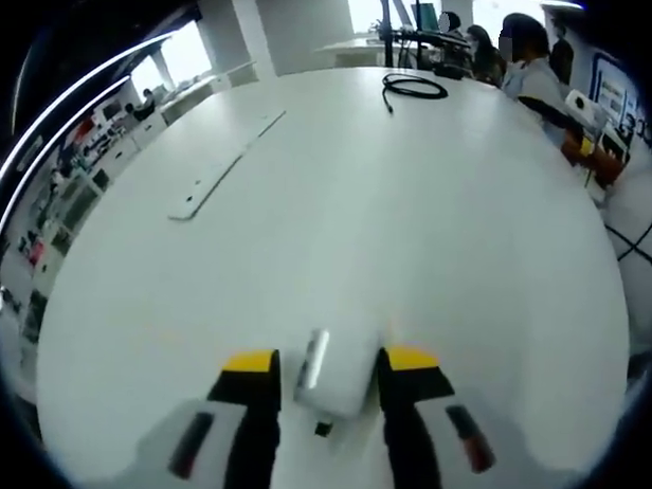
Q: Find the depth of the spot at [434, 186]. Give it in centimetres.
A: 20.1 cm or so.
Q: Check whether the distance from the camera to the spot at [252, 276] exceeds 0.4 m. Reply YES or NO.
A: NO
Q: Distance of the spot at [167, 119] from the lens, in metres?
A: It's about 2.120 m away.
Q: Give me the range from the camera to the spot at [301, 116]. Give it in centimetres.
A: Approximately 35.2 cm.
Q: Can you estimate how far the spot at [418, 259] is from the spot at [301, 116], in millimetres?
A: They're about 328 mm apart.
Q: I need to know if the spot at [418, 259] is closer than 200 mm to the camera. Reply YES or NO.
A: YES
